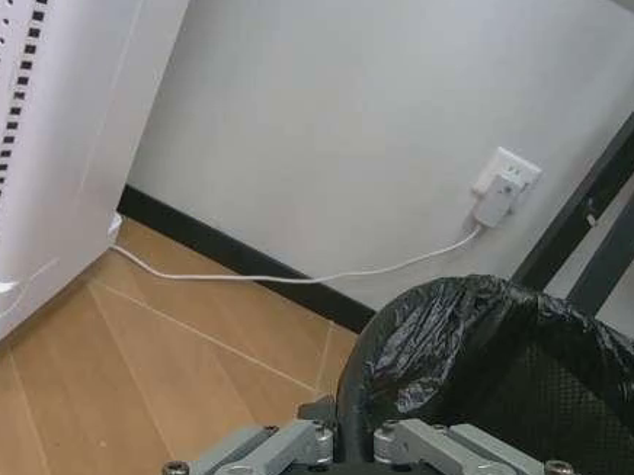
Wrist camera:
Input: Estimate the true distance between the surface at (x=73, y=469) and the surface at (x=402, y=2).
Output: approximately 78.6 cm
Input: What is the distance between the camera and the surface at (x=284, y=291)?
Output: approximately 108.8 cm
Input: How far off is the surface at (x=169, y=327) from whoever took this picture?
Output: approximately 86.6 cm
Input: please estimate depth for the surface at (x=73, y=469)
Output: approximately 58.8 cm
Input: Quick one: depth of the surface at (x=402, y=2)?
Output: approximately 90.4 cm
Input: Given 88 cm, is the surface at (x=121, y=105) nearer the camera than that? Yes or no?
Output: yes
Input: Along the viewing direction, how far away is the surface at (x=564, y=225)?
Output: approximately 84.9 cm
